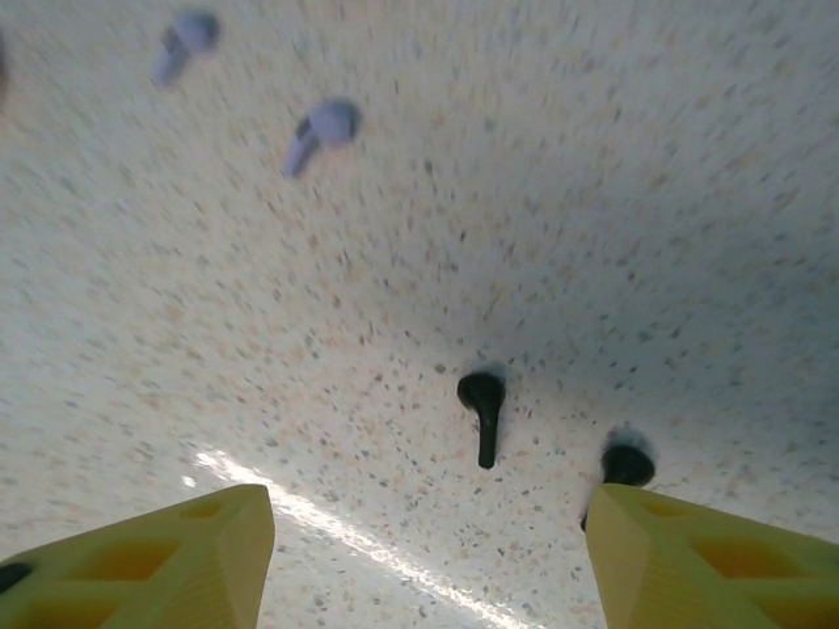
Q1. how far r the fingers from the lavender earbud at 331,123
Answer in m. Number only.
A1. 0.148

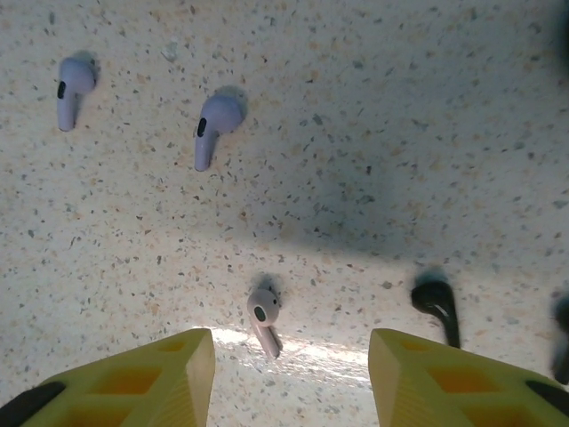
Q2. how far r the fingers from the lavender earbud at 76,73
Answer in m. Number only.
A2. 0.151

